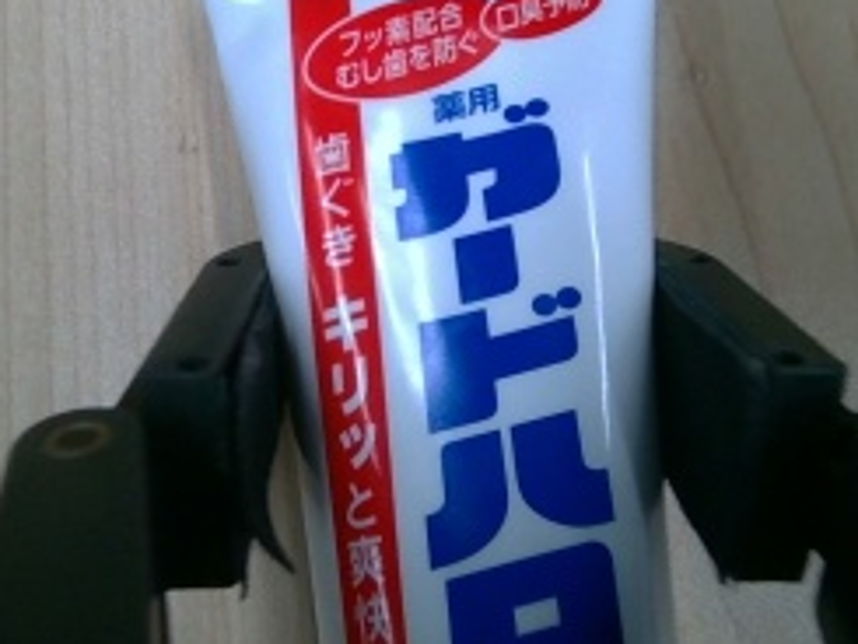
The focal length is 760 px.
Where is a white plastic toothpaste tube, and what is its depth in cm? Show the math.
Location: (439, 82)
Edge pixels: (286, 310), (650, 304)
Span in the image = √((650 - 286)² + (310 - 304)²) = 364 px
Real span ≈ 3.7 cm
Distance = focal length × real span / span in the image = 760 × 3.7 / 364 = 7.7 cm
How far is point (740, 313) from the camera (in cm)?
7.4
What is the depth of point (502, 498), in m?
0.074
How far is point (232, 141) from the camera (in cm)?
11.1
